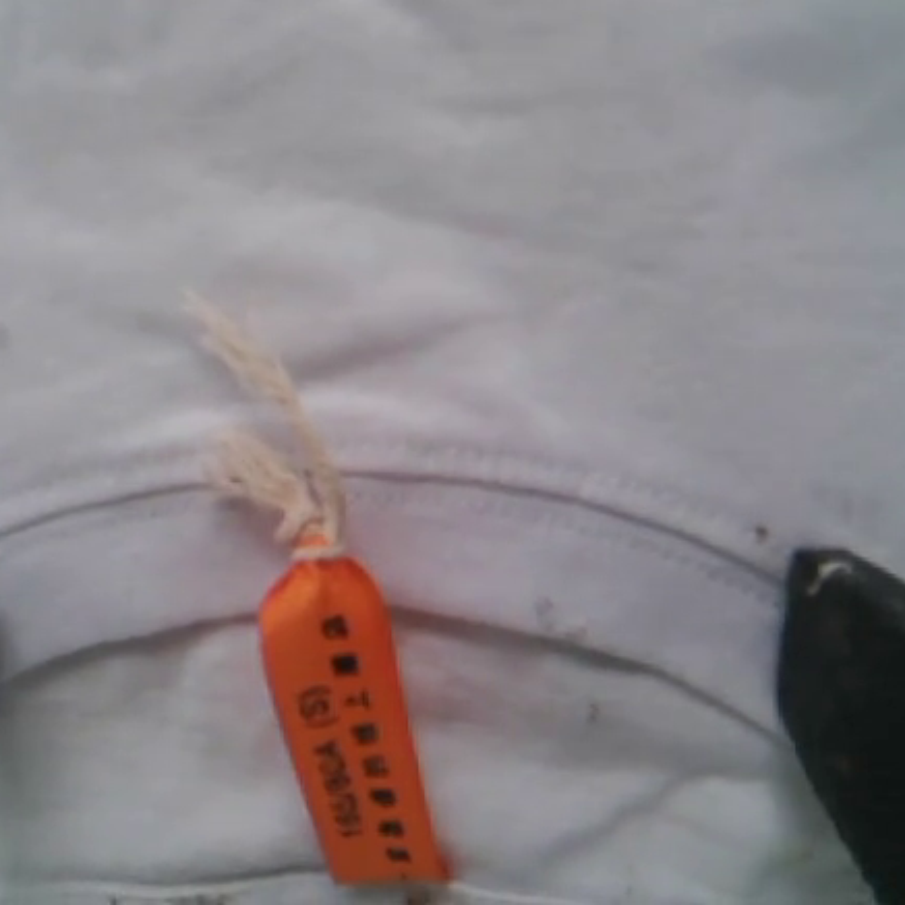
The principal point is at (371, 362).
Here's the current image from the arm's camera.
Measured from the gripper fingertips, where does the orange neck tag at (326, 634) sit? Use cm and the camera axes x forward, y left, z up, and give x, y, z.
=> [-0.9, 0.6, 0.2]
